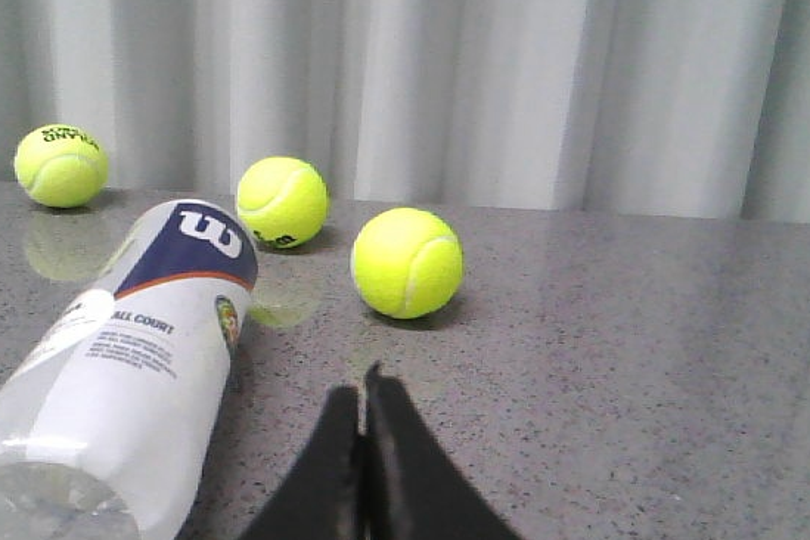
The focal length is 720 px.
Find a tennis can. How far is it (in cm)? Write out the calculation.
Position in the image: (115, 396)
Endpoints: (33, 350), (201, 473)
Size in the image = sqrt((201 - 33)^2 + (473 - 350)^2) = 208 px
True size: about 7.1 cm
Depth = focal length * true size / size in the image = 720 * 7.1 / 208 = 24.6 cm
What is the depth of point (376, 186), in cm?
67.4
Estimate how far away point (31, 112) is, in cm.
67.3
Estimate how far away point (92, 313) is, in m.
0.269
